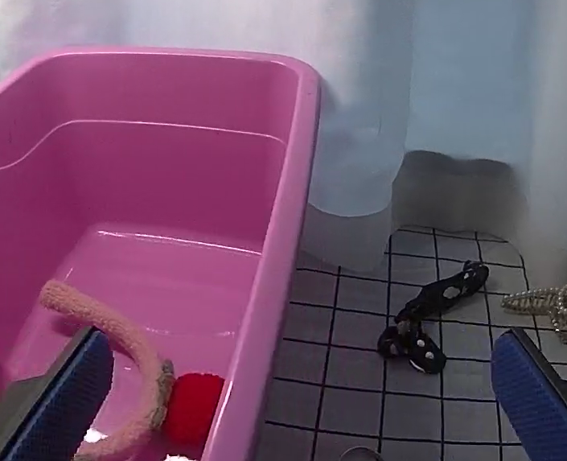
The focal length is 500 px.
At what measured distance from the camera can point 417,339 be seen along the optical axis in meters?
0.397

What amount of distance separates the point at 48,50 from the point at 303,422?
1.217 feet

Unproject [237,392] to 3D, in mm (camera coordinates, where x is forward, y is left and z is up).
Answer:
(165, 16, -56)

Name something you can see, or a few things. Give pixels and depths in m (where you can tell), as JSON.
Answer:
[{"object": "fuzzy pink headband", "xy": [154, 359], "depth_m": 0.351}, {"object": "black dotted hair tie", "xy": [418, 345]}, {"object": "pink tub", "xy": [280, 220], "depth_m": 0.230}]

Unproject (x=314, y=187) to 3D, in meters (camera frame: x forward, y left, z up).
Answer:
(0.415, -0.026, 0.037)

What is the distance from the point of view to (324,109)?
36.5 cm

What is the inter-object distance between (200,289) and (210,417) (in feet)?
0.468

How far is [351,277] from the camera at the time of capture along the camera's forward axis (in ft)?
1.510

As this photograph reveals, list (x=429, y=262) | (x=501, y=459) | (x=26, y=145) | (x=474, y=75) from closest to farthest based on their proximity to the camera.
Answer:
(x=501, y=459), (x=26, y=145), (x=474, y=75), (x=429, y=262)

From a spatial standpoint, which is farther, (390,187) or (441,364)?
(390,187)

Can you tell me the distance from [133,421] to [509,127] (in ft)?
1.338

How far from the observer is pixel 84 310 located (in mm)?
380

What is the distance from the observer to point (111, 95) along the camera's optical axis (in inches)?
15.65

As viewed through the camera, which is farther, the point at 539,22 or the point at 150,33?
the point at 150,33

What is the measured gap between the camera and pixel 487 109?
16.59 inches

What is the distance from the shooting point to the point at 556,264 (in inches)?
16.00

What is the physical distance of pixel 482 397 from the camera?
363 millimetres

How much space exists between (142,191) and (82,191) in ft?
0.202
